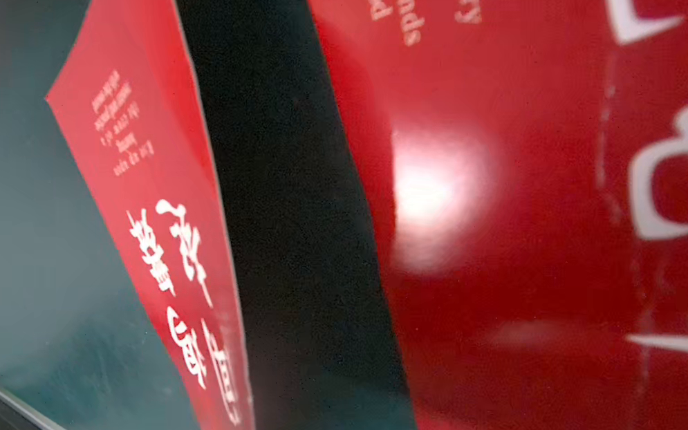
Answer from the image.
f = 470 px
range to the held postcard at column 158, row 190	11.2 cm
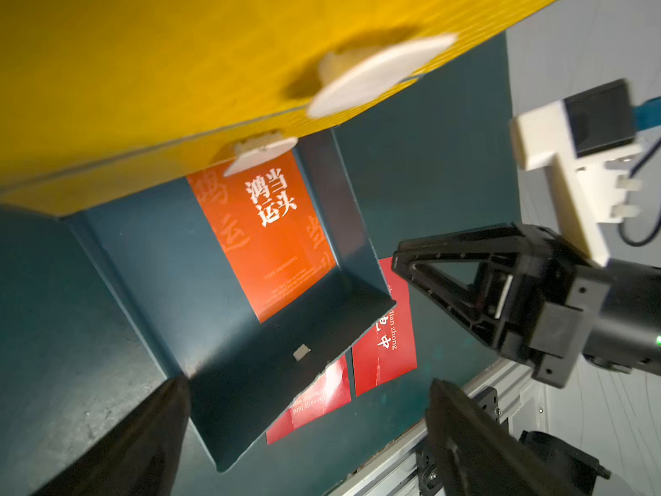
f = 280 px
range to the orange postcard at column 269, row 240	25.4 cm
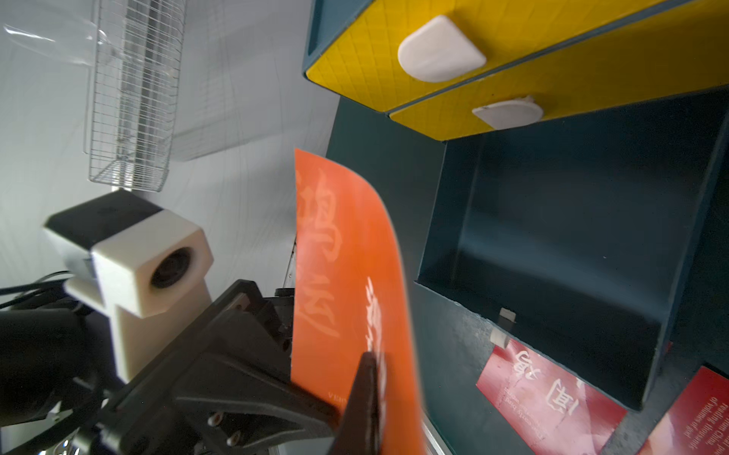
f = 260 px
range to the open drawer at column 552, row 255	23.8 cm
